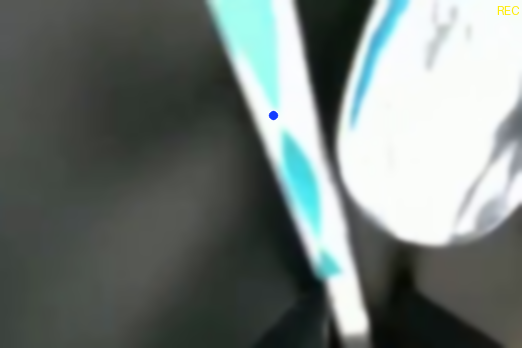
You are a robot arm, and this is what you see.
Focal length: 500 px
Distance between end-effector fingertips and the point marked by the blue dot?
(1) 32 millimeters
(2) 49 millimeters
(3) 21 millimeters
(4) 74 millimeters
2
